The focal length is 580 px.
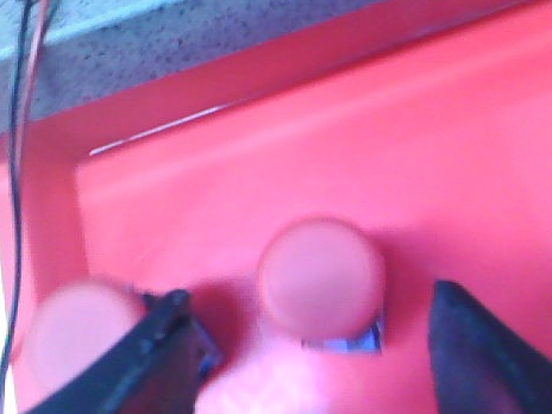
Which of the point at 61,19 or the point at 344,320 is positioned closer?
the point at 344,320

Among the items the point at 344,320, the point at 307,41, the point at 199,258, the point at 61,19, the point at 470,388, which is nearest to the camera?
the point at 470,388

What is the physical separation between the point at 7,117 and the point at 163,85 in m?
0.059

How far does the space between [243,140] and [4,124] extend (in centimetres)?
9.7

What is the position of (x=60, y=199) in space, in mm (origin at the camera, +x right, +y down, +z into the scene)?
(-96, -4, 268)

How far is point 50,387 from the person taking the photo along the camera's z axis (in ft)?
0.575

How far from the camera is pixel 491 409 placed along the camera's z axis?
0.077 m

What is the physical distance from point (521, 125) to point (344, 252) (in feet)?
0.415

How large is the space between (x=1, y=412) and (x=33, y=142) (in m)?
0.107

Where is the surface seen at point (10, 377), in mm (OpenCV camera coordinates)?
(-102, 65, 239)

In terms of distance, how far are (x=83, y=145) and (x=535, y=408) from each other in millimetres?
240

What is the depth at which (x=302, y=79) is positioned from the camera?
269 millimetres

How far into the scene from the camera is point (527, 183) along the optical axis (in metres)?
0.240

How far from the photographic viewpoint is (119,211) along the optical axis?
10.75 inches

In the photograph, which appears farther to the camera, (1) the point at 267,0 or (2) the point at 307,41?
(2) the point at 307,41

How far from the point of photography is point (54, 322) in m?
0.180

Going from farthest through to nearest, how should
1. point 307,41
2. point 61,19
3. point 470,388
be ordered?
point 307,41 > point 61,19 > point 470,388

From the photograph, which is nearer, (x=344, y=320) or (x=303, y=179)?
(x=344, y=320)

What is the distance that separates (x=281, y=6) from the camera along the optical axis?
7.98 inches

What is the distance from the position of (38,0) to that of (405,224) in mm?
160

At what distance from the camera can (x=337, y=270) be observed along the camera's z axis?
16.7cm

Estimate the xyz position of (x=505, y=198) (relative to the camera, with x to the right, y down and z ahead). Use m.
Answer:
(0.095, -0.004, 0.240)

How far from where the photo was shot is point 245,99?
273mm
